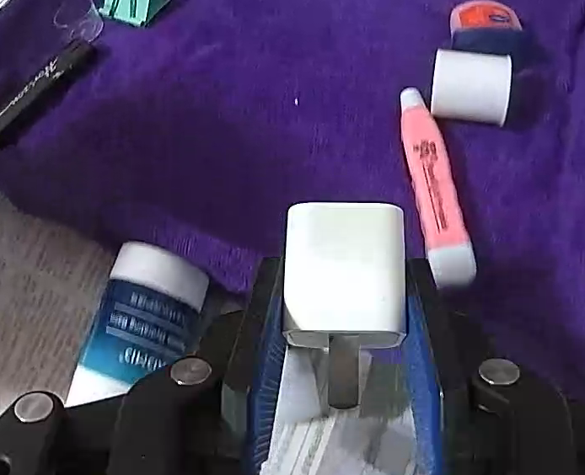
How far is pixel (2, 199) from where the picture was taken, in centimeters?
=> 24.0 centimeters.
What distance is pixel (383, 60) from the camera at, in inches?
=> 9.0 inches.
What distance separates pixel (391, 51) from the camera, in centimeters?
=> 23.0 centimeters.
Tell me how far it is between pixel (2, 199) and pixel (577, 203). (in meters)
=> 0.262 meters.
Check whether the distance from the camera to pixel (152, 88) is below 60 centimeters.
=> Yes.
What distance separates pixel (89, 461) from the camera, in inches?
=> 2.9 inches.
